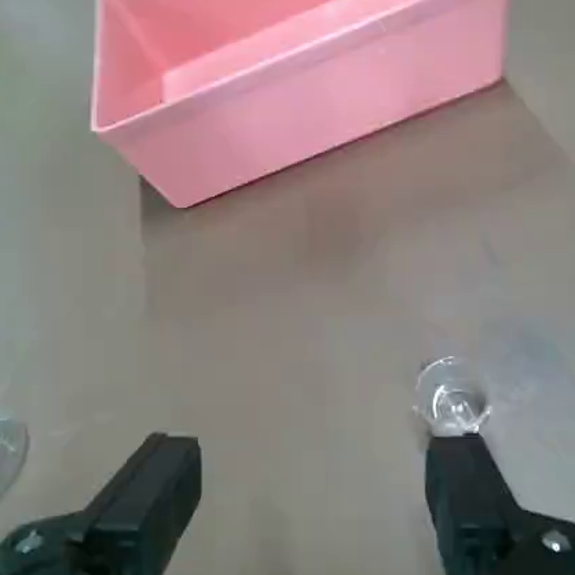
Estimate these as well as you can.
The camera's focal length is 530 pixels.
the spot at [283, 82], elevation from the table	8 cm
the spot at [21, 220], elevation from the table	0 cm
